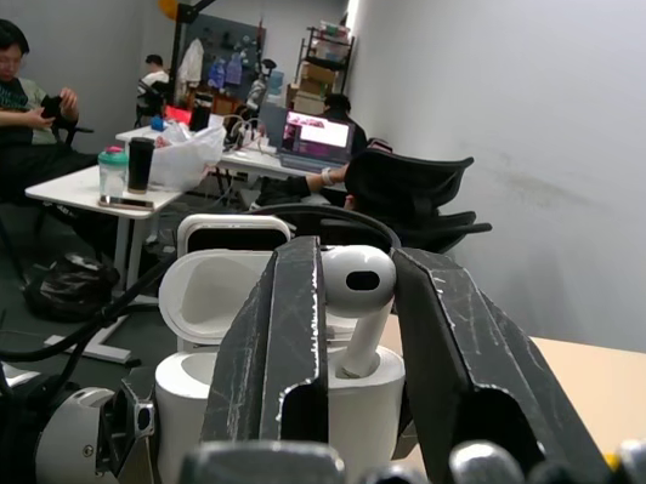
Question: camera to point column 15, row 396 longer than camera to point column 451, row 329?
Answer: yes

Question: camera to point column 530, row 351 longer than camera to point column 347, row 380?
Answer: no

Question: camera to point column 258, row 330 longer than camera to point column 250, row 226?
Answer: no

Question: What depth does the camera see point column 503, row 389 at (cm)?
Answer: 6.1

